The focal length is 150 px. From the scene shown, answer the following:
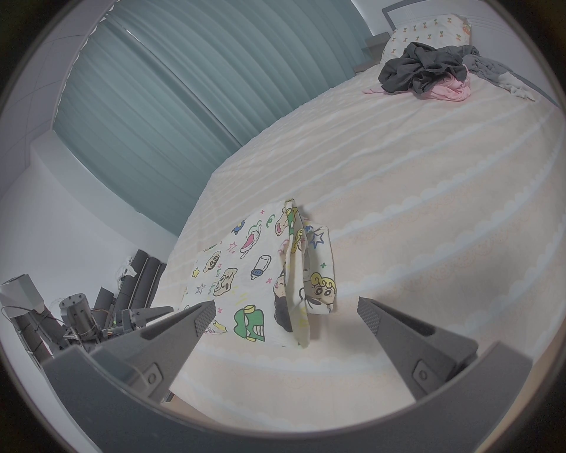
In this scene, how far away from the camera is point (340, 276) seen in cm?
16.6

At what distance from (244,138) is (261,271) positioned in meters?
1.464

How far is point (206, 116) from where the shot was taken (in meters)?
1.093

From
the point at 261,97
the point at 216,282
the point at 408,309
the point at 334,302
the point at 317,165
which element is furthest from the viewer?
the point at 261,97

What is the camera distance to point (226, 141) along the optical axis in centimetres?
128.4

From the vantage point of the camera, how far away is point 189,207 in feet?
5.785

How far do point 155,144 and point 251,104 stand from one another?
1.054 meters

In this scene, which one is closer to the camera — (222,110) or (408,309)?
(408,309)

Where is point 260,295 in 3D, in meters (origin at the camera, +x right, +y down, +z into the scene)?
(-0.023, 0.073, 0.153)

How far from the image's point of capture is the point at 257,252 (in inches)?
8.43

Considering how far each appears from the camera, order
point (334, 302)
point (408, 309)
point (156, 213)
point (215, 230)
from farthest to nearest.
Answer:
1. point (156, 213)
2. point (215, 230)
3. point (334, 302)
4. point (408, 309)

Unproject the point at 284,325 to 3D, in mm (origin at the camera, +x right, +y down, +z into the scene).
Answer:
(2, 86, 120)

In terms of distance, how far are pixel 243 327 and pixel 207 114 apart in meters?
1.580

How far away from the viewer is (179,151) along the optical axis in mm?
1268

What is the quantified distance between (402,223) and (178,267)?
66.6cm

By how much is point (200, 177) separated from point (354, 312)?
181.1 centimetres

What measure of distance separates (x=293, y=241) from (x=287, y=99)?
145.8 centimetres

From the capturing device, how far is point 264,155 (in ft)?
1.990

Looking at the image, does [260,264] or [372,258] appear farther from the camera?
[260,264]

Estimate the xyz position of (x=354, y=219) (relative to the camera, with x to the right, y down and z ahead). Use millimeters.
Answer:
(99, -10, 197)

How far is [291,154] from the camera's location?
1.480ft

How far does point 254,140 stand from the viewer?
102.8 cm
